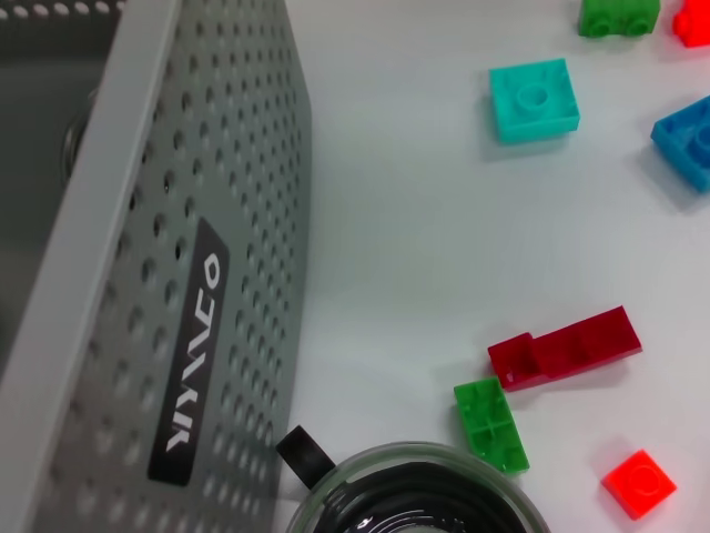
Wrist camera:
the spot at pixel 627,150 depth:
28 cm
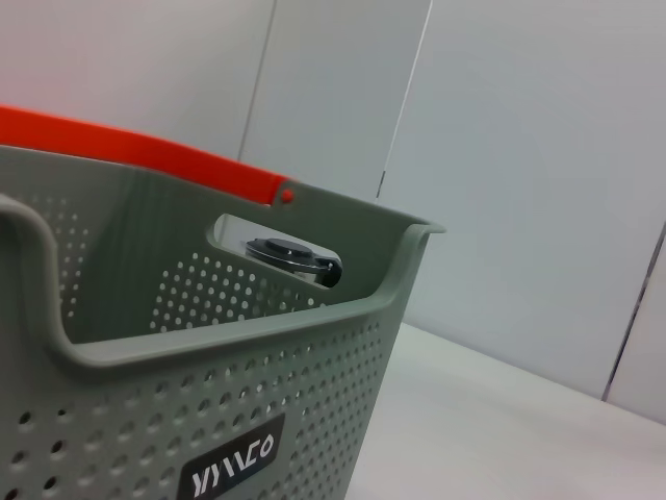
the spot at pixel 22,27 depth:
42 cm
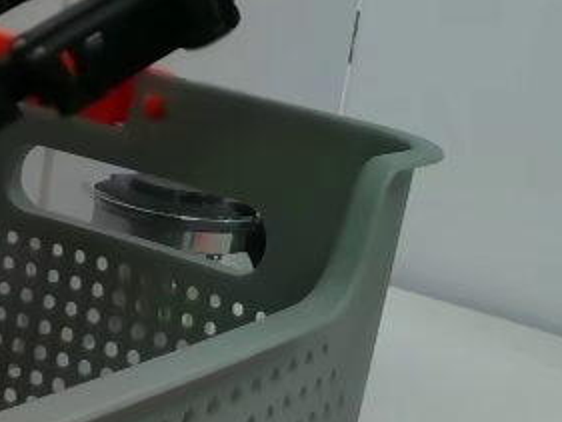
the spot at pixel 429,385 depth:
74 cm
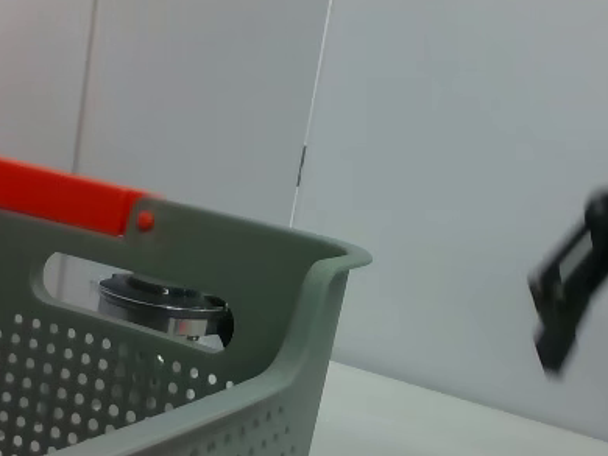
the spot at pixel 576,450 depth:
80 cm
